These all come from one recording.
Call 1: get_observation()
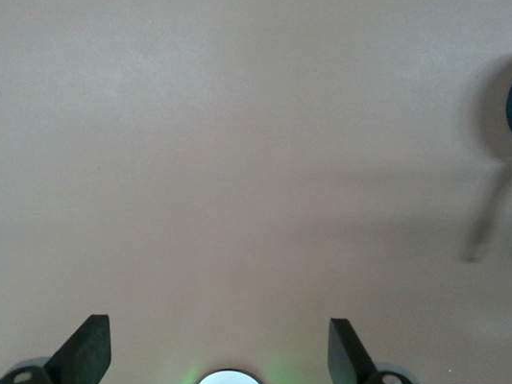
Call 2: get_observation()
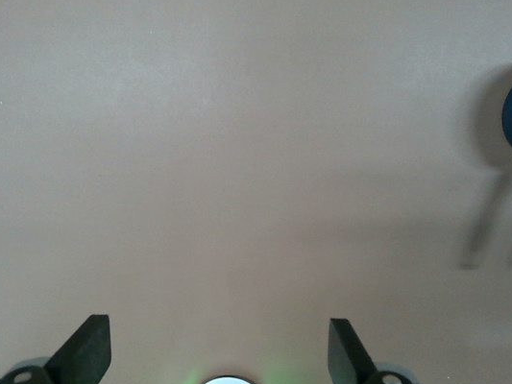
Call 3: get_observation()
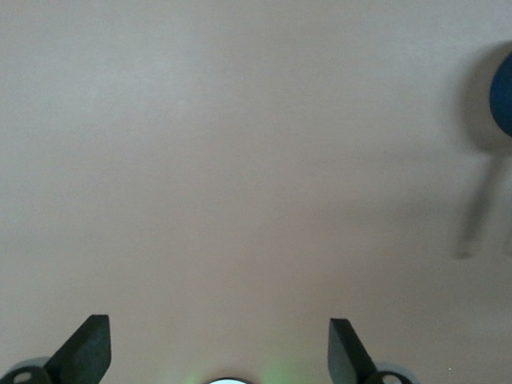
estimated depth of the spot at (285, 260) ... 65.9 centimeters
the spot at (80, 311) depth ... 68.9 centimeters
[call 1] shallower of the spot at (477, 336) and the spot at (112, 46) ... the spot at (112, 46)
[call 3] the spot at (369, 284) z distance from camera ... 66.6 centimeters
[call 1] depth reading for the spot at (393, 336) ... 69.7 centimeters
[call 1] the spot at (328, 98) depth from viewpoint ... 61.1 centimeters
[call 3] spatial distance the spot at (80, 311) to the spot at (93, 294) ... 4.8 centimeters
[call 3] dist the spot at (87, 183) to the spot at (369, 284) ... 52.6 centimeters
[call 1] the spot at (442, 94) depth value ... 60.8 centimeters
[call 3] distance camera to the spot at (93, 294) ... 68.0 centimeters
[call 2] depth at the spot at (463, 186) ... 64.2 centimeters
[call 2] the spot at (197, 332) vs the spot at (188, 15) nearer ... the spot at (188, 15)
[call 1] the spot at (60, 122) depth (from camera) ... 62.2 centimeters
